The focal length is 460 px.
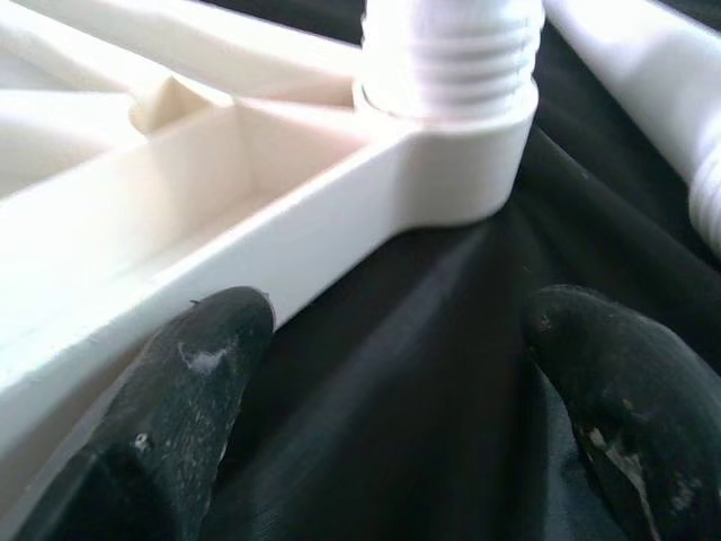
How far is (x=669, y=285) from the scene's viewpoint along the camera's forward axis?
0.376ft

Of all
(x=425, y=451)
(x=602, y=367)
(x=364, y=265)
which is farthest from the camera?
(x=364, y=265)

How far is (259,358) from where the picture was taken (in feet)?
0.283

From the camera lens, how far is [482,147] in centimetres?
12.1

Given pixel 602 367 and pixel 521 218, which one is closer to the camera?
pixel 602 367

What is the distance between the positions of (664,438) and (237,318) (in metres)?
0.065

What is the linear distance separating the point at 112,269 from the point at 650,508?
0.444ft

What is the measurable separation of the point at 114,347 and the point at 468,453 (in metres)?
0.070

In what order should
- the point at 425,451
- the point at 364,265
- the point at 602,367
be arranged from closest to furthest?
the point at 602,367 < the point at 425,451 < the point at 364,265

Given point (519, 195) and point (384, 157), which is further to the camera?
point (519, 195)

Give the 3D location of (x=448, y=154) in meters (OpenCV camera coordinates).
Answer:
(0.024, -0.029, 0.121)

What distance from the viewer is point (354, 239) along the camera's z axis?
4.78 inches

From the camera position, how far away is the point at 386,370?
10.8 centimetres

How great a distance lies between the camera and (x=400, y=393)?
0.342ft

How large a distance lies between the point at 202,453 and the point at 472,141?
96mm

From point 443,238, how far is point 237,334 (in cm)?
8.4

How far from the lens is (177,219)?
14.1 cm

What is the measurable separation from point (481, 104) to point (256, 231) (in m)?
0.066

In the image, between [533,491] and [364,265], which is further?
[364,265]

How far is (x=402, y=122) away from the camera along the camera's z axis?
0.119 metres

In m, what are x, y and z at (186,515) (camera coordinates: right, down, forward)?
(-0.023, 0.034, 0.061)

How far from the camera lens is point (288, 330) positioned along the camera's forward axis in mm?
116

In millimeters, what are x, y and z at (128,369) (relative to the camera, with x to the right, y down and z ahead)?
(-33, 15, 66)
